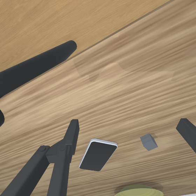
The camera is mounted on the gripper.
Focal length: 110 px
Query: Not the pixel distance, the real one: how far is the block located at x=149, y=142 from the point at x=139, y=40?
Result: 19.8cm
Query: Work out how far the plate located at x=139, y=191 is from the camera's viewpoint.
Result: 42.8cm
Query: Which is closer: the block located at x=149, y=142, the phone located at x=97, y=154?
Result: the block
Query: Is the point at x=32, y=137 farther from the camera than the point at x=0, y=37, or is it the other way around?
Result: the point at x=0, y=37
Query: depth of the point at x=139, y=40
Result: 13.9cm
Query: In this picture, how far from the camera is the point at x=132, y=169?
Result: 33.7cm
